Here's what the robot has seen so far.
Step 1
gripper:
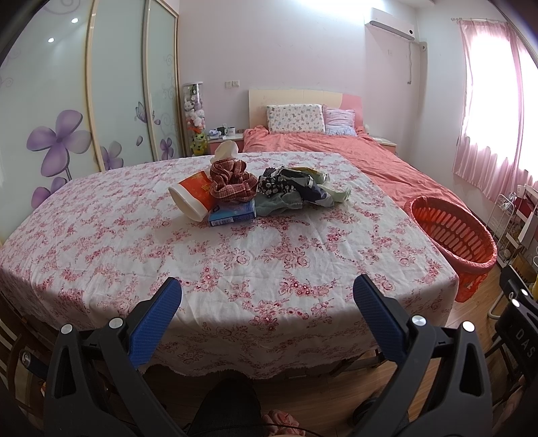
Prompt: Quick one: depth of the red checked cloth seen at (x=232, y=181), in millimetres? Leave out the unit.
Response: 332

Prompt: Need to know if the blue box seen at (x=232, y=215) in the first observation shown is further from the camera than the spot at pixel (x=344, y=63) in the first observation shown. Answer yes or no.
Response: No

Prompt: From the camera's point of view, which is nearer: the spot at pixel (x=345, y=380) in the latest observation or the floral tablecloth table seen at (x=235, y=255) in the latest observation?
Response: floral tablecloth table seen at (x=235, y=255) in the latest observation

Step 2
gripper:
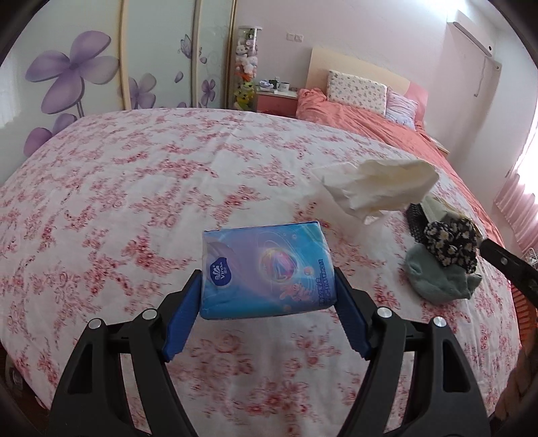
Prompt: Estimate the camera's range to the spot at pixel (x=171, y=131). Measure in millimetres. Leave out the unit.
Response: 322

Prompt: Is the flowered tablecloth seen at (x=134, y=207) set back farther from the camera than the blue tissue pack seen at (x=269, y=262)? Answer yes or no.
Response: Yes

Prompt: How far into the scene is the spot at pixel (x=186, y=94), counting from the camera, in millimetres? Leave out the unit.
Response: 1318

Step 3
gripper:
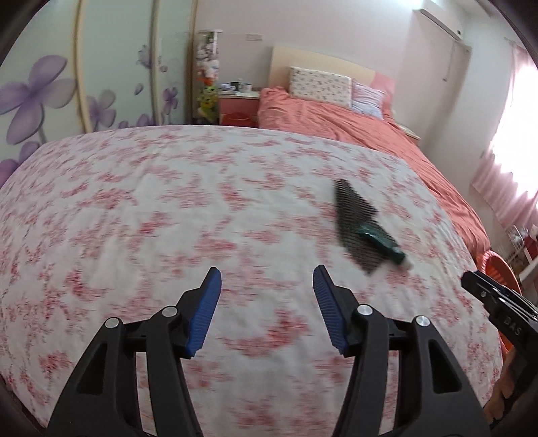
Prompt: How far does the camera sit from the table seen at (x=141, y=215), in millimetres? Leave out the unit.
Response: 212

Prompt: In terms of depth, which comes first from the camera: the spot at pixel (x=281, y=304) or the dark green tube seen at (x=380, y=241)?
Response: spot at pixel (x=281, y=304)

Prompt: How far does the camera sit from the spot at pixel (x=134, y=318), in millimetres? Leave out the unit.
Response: 133

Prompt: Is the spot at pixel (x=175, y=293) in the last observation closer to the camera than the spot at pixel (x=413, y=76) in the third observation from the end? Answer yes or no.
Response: Yes

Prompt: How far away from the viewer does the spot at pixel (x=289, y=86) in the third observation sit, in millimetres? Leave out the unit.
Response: 1782

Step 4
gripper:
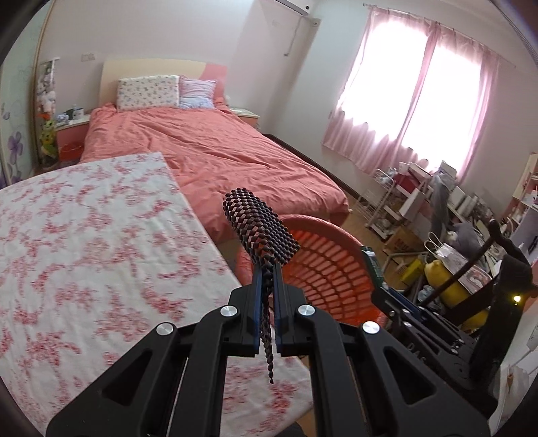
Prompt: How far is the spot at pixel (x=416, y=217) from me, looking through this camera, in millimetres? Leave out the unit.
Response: 1518

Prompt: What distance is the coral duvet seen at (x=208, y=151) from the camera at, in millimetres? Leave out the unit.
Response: 1169

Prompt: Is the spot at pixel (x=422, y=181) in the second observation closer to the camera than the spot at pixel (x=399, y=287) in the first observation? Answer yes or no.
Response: Yes

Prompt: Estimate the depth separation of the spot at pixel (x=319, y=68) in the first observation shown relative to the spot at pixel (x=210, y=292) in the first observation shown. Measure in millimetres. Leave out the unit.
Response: 1861

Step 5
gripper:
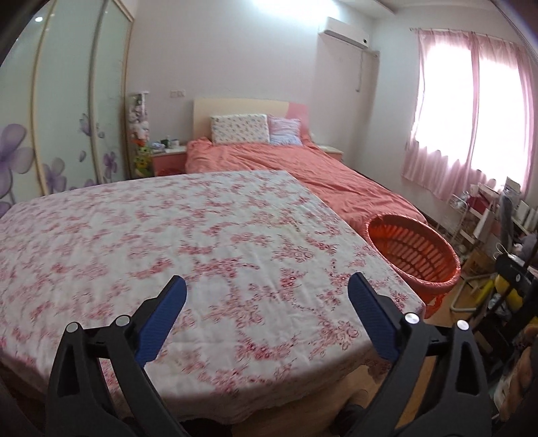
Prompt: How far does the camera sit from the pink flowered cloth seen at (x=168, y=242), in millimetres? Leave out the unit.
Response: 317

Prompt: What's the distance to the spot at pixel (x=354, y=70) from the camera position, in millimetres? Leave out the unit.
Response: 2421

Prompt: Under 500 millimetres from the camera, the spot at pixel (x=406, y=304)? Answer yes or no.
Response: Yes

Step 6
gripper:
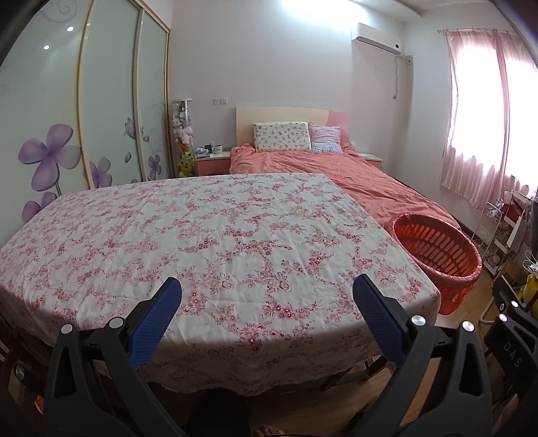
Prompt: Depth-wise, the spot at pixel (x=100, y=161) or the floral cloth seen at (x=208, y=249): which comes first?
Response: floral cloth seen at (x=208, y=249)

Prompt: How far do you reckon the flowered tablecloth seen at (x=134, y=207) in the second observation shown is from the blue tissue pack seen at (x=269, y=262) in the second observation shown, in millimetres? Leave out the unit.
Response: 167

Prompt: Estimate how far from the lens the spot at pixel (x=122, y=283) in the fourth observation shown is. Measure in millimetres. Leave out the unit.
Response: 193

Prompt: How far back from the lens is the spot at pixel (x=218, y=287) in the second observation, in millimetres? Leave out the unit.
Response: 100

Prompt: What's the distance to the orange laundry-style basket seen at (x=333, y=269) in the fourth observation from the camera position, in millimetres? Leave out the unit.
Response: 461

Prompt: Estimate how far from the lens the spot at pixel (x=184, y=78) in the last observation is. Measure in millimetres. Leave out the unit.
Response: 2014

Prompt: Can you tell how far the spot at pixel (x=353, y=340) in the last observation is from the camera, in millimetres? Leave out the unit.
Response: 219

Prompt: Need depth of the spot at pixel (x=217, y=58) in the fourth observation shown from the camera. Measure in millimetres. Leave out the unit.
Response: 1915

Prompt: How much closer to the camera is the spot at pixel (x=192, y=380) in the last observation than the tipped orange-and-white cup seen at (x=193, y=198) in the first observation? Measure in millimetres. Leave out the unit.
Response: 100

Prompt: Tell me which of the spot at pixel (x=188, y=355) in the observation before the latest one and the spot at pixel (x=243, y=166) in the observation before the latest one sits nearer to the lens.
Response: spot at pixel (x=188, y=355) in the observation before the latest one

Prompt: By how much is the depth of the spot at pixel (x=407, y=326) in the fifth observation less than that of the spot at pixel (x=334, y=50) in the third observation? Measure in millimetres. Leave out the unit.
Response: 1588

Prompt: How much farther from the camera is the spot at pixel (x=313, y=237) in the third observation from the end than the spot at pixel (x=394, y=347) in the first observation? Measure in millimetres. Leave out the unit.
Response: 388

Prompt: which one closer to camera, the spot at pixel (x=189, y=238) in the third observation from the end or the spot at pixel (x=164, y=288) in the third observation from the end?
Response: spot at pixel (x=164, y=288) in the third observation from the end

